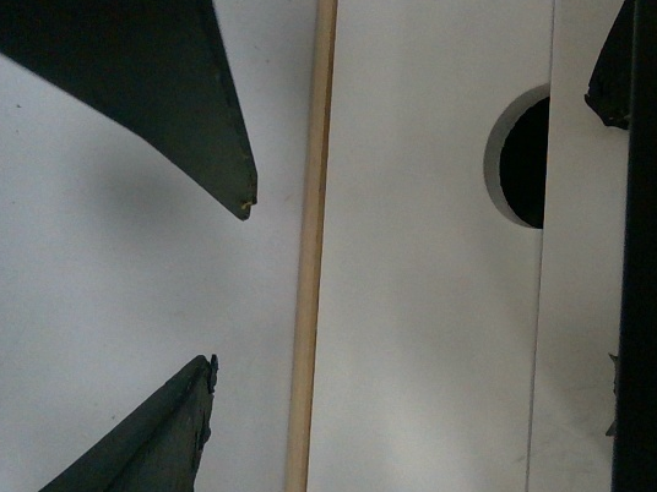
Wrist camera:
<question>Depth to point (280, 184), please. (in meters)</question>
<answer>~0.23 meters</answer>
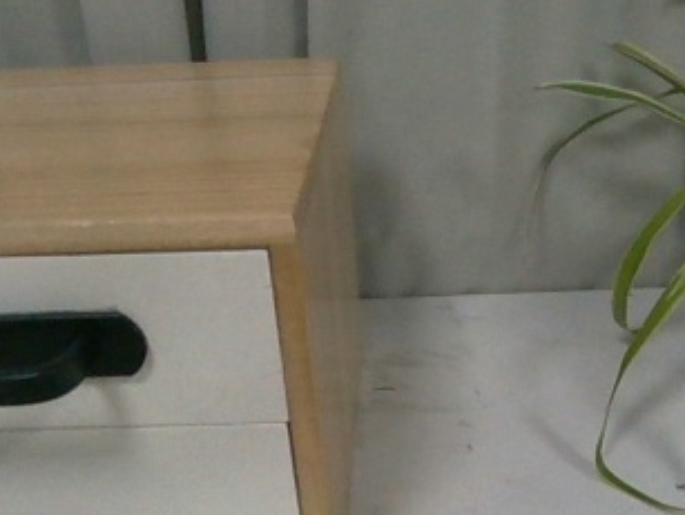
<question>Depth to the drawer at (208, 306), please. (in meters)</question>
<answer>~0.35 meters</answer>
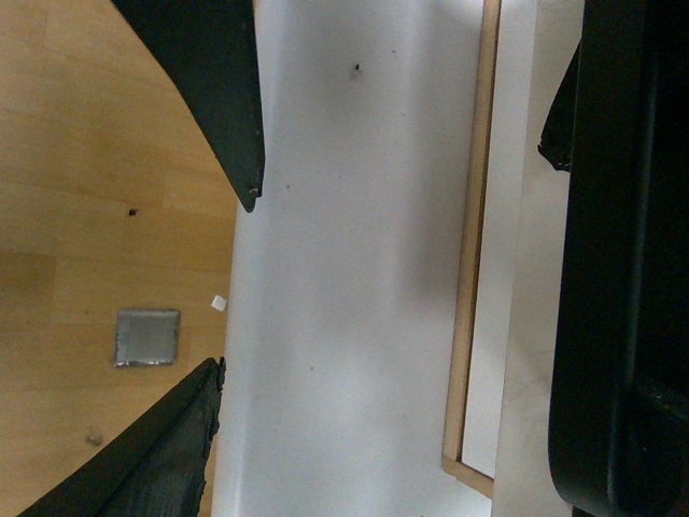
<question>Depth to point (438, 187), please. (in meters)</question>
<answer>~0.29 meters</answer>
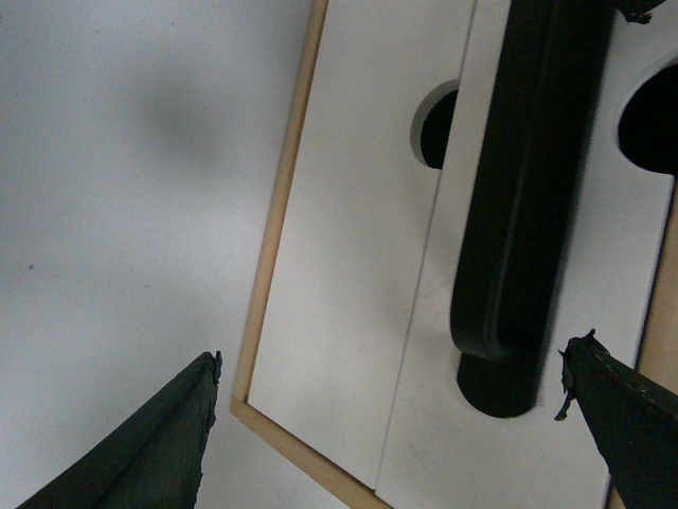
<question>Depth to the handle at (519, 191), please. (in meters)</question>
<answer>~0.13 meters</answer>
